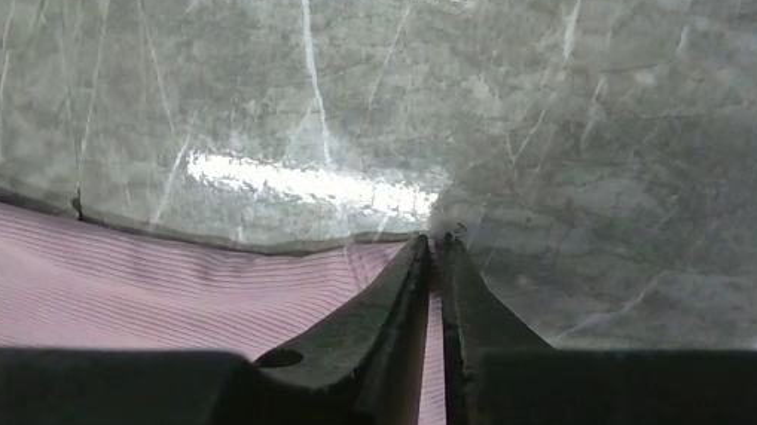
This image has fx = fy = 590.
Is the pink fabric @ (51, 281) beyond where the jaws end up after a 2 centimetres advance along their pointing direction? No.
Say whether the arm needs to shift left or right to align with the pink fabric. left
